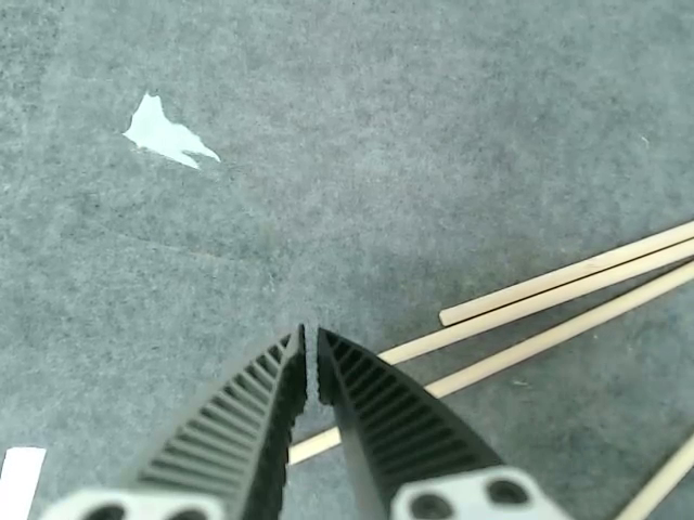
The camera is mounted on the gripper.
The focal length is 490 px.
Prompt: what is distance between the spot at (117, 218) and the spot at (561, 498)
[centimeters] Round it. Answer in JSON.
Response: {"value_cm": 17}

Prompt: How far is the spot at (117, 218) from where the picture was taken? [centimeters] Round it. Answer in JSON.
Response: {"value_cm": 16}

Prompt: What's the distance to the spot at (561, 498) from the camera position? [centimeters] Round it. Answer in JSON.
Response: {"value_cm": 17}

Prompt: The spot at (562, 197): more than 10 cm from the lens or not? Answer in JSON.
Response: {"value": true}

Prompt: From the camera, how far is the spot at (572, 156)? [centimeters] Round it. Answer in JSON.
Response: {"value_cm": 16}

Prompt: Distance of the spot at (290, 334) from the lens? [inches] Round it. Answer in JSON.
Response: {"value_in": 5}

